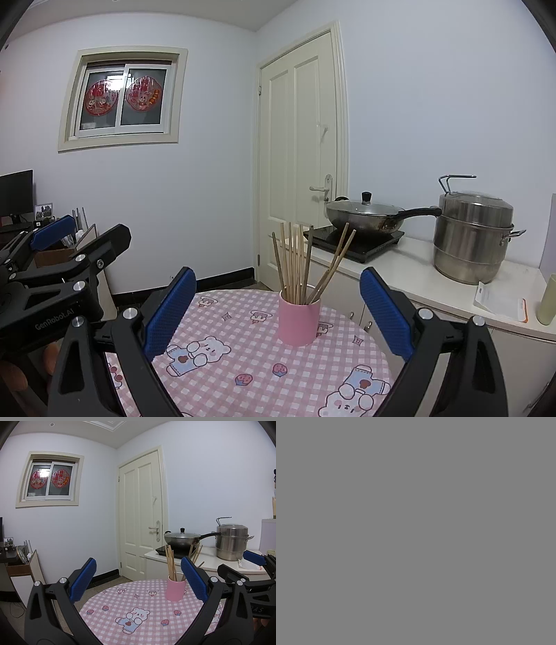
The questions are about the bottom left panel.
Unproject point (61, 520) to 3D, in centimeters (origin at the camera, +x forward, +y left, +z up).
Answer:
(119.7, 107.3, 9.2)

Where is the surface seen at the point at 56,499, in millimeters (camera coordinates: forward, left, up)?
(1172, 1207, 411)

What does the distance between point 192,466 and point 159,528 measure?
2.740 feet

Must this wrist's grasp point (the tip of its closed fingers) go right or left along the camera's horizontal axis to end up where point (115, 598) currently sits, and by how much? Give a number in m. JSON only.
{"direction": "left", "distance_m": 0.104}

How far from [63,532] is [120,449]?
1.84 metres

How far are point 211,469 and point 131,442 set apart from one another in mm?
1480

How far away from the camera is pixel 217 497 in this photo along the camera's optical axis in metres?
0.80

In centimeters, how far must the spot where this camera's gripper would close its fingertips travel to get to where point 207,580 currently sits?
8.6

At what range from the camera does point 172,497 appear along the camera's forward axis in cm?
112.7

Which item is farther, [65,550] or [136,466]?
[136,466]

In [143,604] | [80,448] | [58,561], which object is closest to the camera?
[143,604]

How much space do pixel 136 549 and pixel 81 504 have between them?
1074mm

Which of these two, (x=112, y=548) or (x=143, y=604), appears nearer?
(x=143, y=604)

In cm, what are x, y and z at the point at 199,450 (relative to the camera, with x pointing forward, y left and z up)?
(81.4, -68.7, 86.5)

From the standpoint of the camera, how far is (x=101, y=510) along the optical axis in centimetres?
166.2

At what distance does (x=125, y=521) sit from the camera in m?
1.69

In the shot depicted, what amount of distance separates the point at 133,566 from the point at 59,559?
1.16m

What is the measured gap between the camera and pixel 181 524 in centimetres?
108.4

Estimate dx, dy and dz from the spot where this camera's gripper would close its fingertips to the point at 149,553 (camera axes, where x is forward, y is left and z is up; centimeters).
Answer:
(70.5, -9.1, -17.6)

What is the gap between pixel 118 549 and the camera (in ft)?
6.15

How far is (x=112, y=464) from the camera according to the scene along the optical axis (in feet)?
5.70

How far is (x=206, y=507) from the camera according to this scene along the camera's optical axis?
34.86 inches

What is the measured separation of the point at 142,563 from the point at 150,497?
36.11 inches

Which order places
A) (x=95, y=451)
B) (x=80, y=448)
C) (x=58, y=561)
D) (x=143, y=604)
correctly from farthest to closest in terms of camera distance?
(x=95, y=451), (x=80, y=448), (x=58, y=561), (x=143, y=604)

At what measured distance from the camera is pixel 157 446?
1.17m

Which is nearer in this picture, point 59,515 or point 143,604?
point 143,604

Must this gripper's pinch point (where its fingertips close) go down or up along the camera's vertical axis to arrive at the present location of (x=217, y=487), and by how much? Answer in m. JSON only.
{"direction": "up", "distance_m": 0.423}
